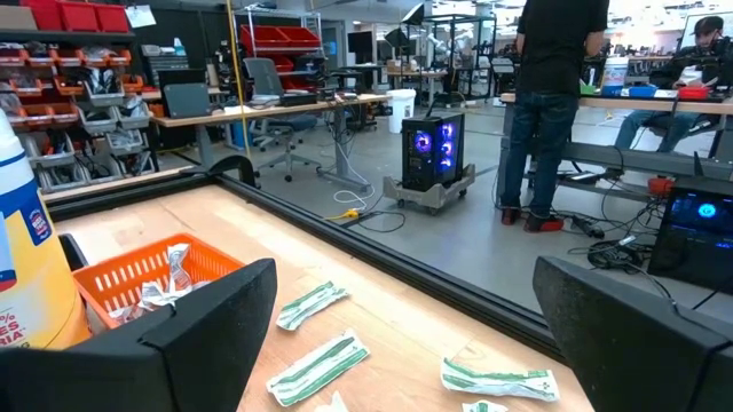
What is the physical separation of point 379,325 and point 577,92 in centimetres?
182.9

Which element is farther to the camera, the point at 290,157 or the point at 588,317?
the point at 290,157

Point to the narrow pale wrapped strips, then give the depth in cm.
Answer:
[312,303], 38.5 cm

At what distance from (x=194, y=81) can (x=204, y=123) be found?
0.790 ft

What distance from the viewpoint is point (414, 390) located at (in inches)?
11.14

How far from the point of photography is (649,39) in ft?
10.95

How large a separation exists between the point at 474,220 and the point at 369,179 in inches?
39.94

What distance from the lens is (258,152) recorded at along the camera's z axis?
3.63 metres

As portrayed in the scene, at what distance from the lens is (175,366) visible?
2.40 inches

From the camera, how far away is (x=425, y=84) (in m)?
4.43

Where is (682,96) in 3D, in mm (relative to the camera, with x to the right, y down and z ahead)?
(1213, -428, 1412)

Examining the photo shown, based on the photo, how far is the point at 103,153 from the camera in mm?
1975

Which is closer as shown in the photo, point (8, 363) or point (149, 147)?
point (8, 363)

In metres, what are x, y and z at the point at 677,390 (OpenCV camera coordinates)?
(0.053, 0.031, 0.062)

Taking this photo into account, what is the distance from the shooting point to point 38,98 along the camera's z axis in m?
1.77

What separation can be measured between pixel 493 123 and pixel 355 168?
2088 millimetres

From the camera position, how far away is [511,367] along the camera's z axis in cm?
30.2

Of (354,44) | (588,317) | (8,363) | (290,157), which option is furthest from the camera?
(354,44)
